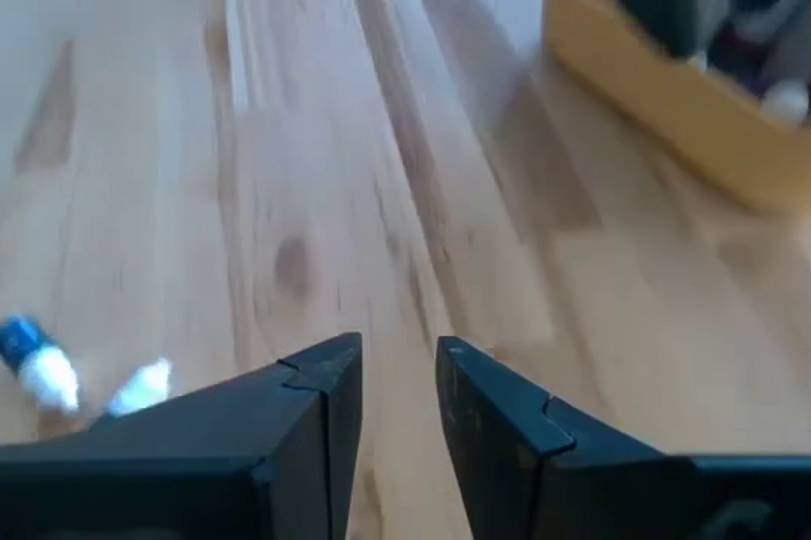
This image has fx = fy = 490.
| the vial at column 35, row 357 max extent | 2.0 inches |
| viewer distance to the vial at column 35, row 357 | 7.7 inches |
